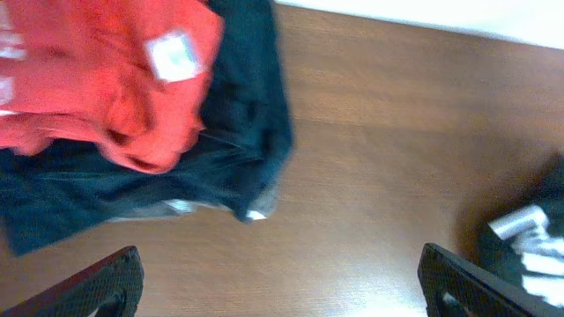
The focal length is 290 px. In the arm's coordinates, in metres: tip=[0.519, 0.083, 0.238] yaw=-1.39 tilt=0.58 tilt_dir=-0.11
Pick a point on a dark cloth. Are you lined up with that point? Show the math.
Dark cloth: pixel (65, 189)
Going straight down, the gripper lands at: (247, 213)
Gap right in the picture ~ -0.162 m
Gap up in the picture ~ 0.019 m
Picture right, in the arm's axes = (cos(yaw), sin(yaw)) = (cos(-1.39), sin(-1.39)) = (0.180, -0.984)
Picture up, in the arm's axes = (-sin(yaw), cos(yaw)) = (0.984, 0.180)
Move = gap right * picture right + gap up * picture up = -0.162 * (0.180, -0.984) + 0.019 * (0.984, 0.180) = (-0.010, 0.163) m
New position = tip + move = (0.519, 0.083) + (-0.010, 0.163) = (0.509, 0.246) m
Length of the move = sqrt((-0.010)**2 + 0.163**2) = 0.163 m
Lined up (within 0.02 m)? 0.163 >= 0.02, so no
